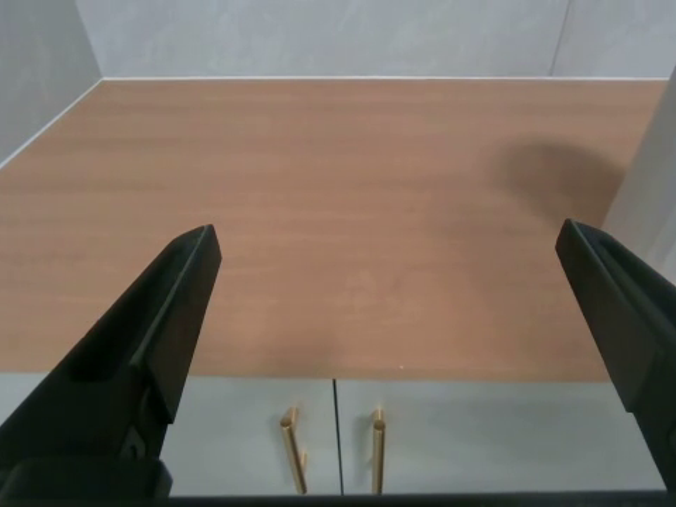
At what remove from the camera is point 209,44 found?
28.19 inches

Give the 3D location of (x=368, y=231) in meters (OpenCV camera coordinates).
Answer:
(0.028, -0.020, 0.429)

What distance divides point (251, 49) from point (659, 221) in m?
0.61

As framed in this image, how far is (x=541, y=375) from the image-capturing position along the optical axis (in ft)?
0.99

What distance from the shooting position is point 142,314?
0.309 ft

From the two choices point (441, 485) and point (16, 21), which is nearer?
point (441, 485)

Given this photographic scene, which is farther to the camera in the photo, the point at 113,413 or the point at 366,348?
the point at 366,348

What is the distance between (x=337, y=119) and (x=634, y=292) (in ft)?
1.87

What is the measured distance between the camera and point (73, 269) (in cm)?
39.5

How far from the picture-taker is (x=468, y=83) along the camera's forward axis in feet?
2.40

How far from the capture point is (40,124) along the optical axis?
62.3 centimetres

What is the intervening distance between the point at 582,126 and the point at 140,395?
26.01 inches

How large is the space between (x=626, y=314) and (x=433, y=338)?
0.24 metres

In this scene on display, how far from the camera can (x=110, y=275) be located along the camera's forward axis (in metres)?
0.39

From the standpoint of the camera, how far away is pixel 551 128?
59.6cm

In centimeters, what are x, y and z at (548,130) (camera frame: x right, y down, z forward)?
(27.4, -16.1, 59.2)

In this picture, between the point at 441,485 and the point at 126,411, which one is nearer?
the point at 126,411

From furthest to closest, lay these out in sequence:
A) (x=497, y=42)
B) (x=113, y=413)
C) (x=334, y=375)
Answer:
(x=497, y=42)
(x=334, y=375)
(x=113, y=413)

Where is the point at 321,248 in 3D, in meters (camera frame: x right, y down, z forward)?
(-0.015, -0.004, 0.412)

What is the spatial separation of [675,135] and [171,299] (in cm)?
34.6

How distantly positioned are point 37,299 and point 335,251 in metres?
0.24

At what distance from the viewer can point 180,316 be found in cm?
10.3

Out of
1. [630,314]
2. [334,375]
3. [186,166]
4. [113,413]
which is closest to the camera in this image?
[113,413]
